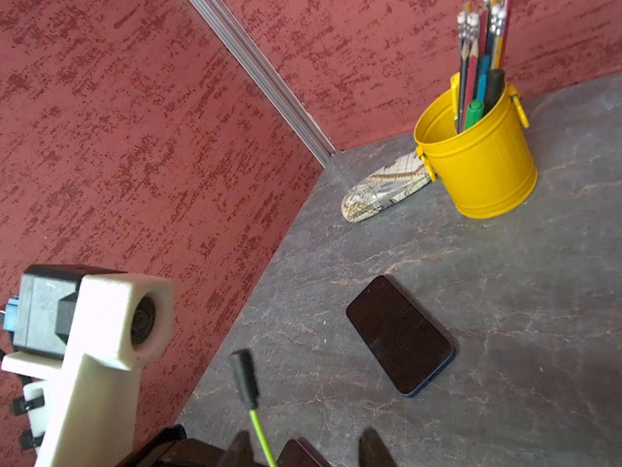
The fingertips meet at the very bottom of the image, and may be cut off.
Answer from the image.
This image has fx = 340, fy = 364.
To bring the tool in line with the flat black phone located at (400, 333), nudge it right.
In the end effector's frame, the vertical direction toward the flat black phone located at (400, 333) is down.
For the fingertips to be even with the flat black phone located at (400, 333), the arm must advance 24 cm.
